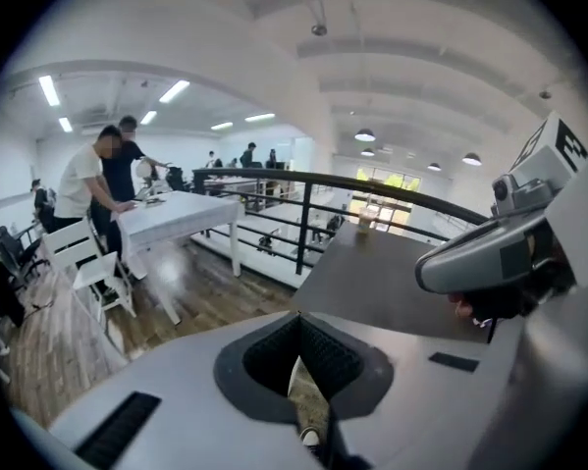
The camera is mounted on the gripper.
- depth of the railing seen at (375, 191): 34.0 in.
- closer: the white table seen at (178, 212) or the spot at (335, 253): The spot at (335, 253).
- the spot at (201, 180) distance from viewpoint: 64.8 in.
